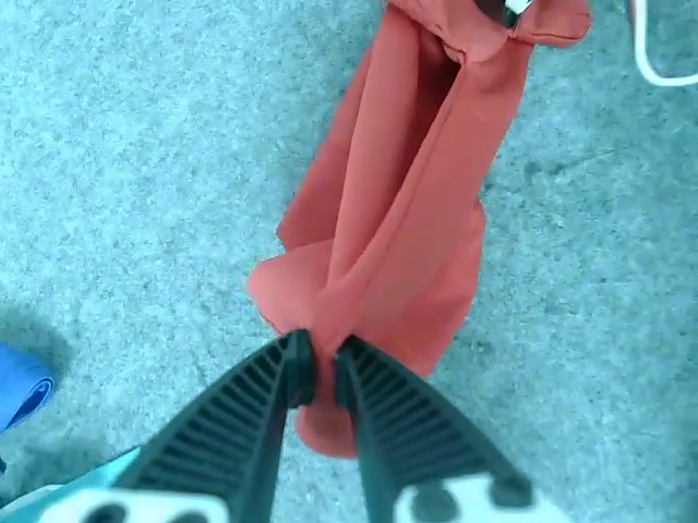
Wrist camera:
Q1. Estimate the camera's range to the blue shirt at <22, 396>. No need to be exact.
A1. about 29 cm

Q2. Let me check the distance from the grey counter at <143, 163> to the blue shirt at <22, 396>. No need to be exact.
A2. about 16 cm

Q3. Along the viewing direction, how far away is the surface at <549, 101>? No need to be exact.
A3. about 28 cm

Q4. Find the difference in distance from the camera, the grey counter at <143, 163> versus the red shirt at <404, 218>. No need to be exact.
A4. about 19 cm

